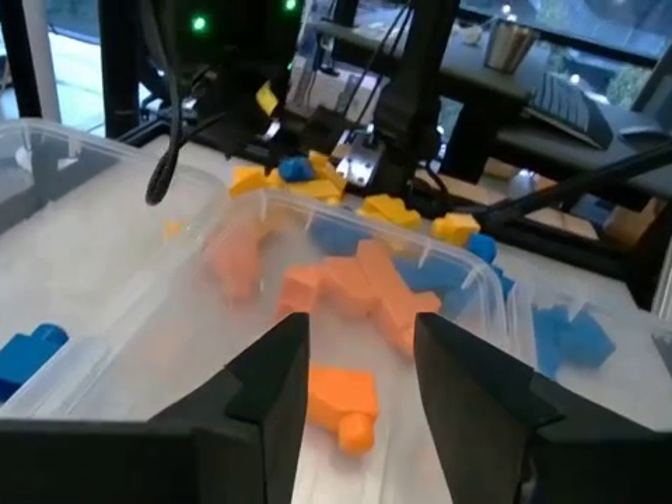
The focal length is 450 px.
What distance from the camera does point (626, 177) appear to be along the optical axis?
0.623 meters

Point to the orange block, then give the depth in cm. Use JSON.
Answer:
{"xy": [343, 401], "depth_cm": 34.1}

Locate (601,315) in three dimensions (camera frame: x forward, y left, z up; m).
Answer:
(0.330, -0.187, -0.045)

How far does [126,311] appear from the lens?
222 mm

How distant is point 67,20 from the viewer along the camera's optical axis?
3.067m

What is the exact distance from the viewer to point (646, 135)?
3.390 feet

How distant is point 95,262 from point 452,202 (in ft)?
1.606

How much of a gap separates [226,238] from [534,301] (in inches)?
8.73

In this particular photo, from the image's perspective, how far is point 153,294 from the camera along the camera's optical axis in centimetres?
23.3

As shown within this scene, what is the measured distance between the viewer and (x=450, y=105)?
1.012m

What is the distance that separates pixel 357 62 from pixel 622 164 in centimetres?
56.7

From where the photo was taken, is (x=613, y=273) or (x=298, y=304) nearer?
(x=298, y=304)

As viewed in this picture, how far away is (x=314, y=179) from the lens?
638mm

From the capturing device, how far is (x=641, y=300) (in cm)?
64.0

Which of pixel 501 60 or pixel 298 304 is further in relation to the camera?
pixel 501 60

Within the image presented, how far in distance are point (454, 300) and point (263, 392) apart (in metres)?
0.300

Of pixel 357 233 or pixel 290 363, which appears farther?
pixel 357 233

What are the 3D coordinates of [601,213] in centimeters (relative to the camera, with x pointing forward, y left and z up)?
(88.2, -49.8, 7.2)
